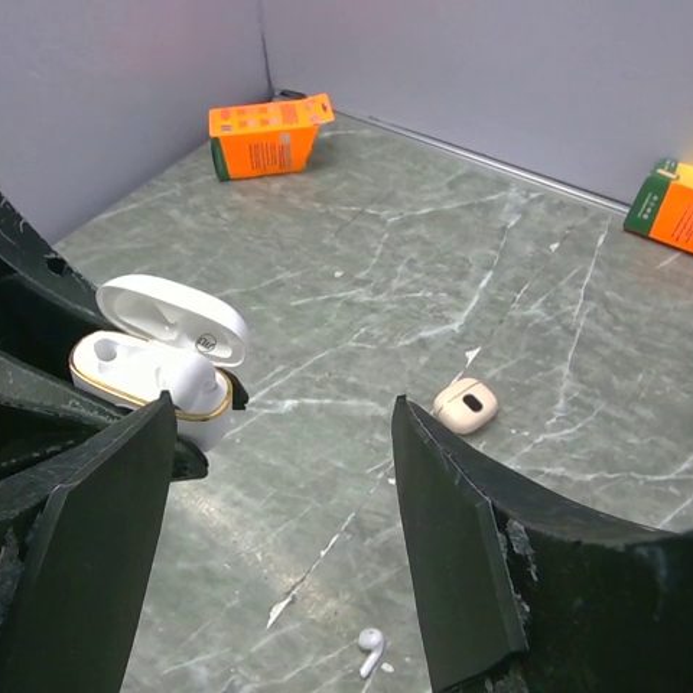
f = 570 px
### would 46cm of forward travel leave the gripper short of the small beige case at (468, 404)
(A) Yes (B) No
B

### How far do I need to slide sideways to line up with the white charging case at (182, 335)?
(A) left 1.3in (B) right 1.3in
A

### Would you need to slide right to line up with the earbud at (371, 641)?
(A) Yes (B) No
A

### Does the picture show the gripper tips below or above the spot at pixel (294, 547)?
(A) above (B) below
A

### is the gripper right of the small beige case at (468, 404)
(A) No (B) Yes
A

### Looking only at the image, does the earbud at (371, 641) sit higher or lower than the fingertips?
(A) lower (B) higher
A

